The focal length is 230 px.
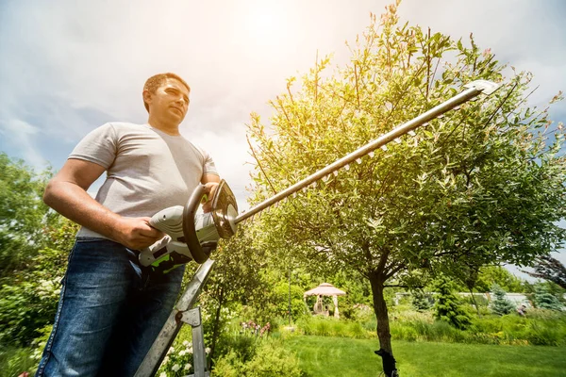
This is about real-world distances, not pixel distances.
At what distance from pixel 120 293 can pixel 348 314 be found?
21652 mm

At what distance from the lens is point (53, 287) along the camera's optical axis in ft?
26.3

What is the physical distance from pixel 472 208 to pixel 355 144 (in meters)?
2.35

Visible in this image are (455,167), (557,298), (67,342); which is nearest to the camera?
(67,342)

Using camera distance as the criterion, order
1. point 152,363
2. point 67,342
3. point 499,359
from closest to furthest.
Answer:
point 67,342
point 152,363
point 499,359

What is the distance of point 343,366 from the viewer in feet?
26.6

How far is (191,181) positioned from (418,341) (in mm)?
15699

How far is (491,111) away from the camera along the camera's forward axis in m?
4.23

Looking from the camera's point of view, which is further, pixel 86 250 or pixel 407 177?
pixel 407 177

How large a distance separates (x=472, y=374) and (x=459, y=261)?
18.0ft

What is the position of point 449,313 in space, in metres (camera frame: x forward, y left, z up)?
(15.29, -11.06, -8.30)

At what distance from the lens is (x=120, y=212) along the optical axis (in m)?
1.35

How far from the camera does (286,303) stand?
1903cm

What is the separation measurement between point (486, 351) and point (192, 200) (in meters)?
14.3

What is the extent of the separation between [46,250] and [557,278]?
1998 cm

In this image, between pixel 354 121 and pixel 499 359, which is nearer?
pixel 354 121

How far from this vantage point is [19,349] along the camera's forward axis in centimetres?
609

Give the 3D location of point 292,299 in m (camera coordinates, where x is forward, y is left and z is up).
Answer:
(20.58, -0.89, -9.91)

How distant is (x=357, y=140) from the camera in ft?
13.7

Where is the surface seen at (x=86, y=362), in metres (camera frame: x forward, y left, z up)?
(1.13, 0.96, -0.85)

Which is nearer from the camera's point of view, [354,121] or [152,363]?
[152,363]

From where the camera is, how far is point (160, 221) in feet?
4.02

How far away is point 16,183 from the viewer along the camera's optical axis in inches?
1069
